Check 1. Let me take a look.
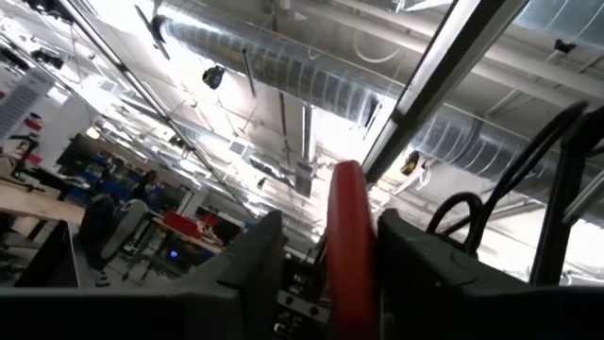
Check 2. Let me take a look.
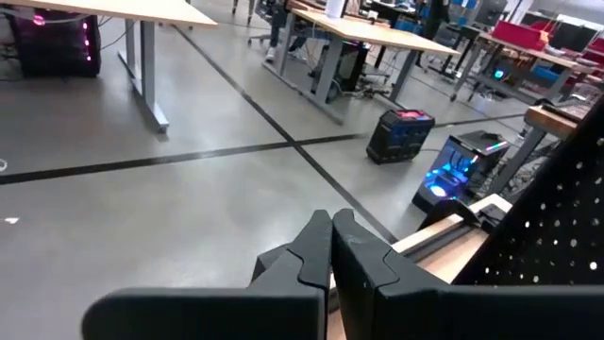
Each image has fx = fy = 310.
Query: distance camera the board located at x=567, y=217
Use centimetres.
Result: 28 cm
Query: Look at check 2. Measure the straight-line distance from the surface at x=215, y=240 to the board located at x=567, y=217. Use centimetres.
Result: 132 cm
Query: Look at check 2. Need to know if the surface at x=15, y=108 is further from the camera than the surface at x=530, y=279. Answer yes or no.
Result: yes
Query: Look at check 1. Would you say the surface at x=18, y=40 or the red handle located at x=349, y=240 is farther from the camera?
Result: the surface at x=18, y=40
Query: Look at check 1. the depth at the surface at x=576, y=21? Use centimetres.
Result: 133 cm
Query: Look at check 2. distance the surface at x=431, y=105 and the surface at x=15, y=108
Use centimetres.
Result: 394 cm
